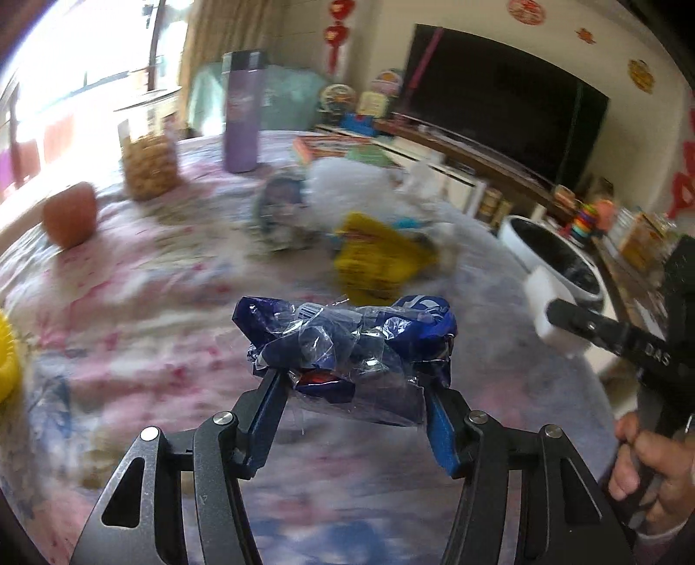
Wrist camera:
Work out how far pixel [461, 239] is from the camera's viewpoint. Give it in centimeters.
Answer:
30.8 centimeters from the camera.
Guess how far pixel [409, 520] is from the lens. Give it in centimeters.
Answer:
I'd say 10.3 centimeters.
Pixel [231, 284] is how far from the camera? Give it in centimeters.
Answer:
I'd say 19.7 centimeters.
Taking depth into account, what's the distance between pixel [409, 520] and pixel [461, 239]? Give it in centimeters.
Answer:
roughly 30.0 centimeters
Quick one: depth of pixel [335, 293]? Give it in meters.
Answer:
0.209 meters.
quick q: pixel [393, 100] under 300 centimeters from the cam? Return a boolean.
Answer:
True
